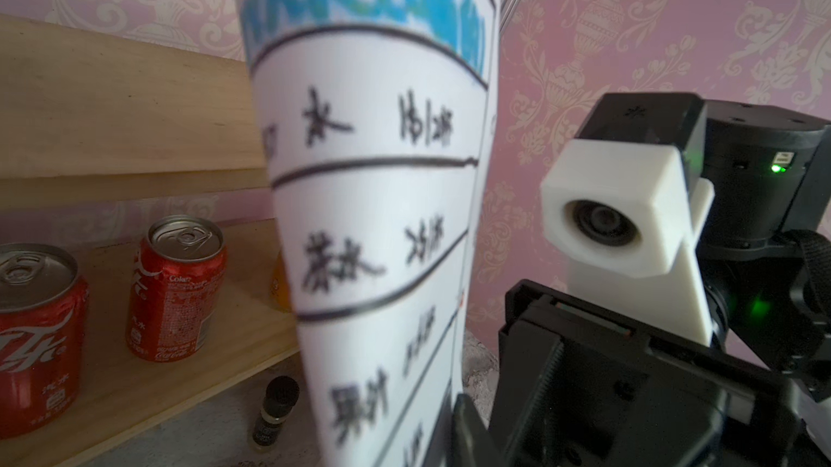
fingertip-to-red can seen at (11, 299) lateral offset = left 0.235 meters
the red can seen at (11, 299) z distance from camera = 0.208 meters
